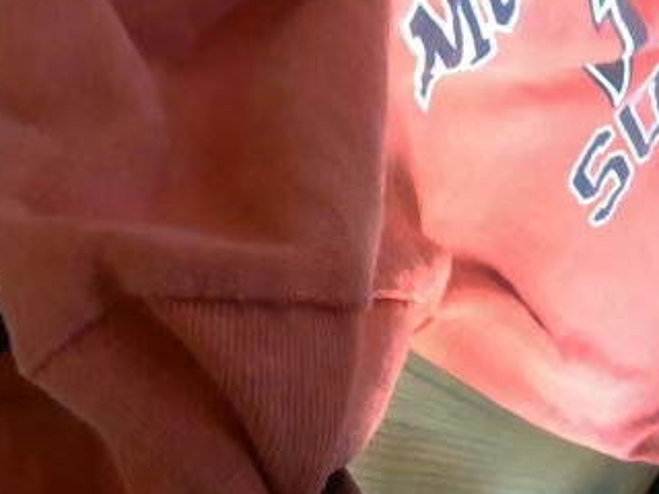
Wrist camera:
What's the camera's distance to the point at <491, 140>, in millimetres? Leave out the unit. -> 253
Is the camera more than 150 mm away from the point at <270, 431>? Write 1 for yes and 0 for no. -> 0
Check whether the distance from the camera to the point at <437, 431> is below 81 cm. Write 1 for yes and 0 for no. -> 1
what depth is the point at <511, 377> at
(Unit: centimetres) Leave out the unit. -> 34.1
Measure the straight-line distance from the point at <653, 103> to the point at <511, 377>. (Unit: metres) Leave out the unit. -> 0.144
